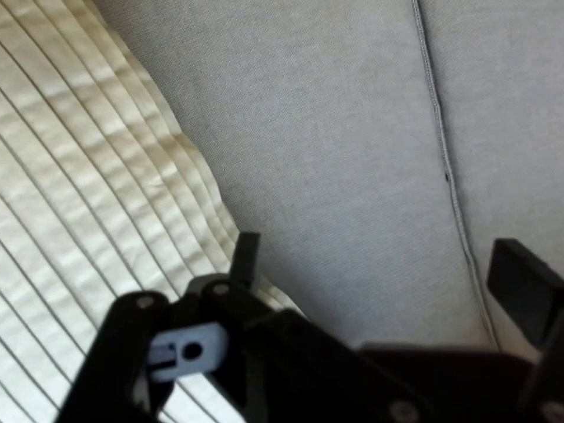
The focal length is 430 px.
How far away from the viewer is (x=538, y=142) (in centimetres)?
37.6

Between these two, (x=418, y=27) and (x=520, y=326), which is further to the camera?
(x=418, y=27)

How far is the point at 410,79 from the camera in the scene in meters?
0.357

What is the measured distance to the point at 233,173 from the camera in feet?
1.141

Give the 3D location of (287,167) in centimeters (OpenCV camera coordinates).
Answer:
(0.5, -3.6, 35.1)

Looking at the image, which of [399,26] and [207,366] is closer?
[207,366]

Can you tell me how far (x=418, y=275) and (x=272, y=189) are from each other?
0.154 meters

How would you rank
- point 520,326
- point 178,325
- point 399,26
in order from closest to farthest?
point 178,325 → point 520,326 → point 399,26

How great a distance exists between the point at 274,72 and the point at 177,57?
0.247 feet

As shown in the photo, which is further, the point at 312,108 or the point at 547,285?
the point at 312,108

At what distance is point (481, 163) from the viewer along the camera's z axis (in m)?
0.373

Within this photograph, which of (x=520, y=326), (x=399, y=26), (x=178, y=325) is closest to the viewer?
(x=178, y=325)

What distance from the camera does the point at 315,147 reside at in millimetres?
356

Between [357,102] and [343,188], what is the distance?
0.236 ft

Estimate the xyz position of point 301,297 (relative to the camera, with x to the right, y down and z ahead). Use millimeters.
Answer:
(17, 75, 373)

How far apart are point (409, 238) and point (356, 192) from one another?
6.5 centimetres

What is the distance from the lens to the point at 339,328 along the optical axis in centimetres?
38.5

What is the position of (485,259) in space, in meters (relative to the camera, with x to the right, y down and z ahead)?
(0.185, 0.044, 0.389)

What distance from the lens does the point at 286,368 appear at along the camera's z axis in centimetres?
8.5

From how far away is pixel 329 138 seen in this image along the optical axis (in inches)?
14.08

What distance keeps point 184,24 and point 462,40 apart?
0.225 m

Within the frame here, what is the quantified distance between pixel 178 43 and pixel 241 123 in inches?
3.03

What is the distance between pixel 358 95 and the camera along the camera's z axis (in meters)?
0.354
